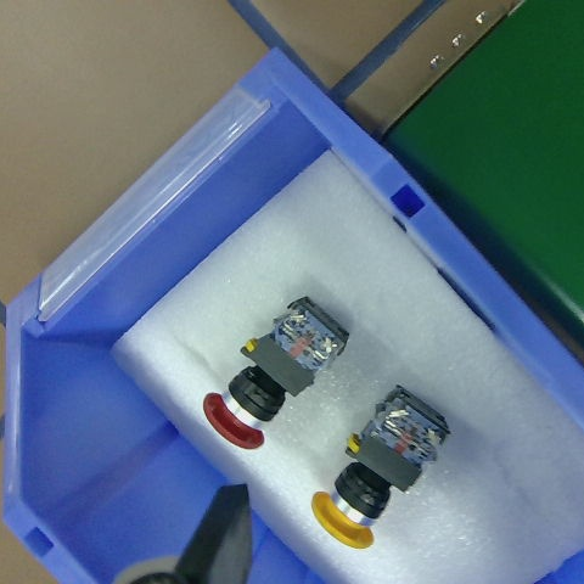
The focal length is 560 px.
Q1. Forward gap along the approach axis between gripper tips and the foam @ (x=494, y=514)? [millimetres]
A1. 145 millimetres from the fingertips.

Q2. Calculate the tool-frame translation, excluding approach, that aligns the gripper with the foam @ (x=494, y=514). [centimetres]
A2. Go 5.4 centimetres right and 8.2 centimetres down.

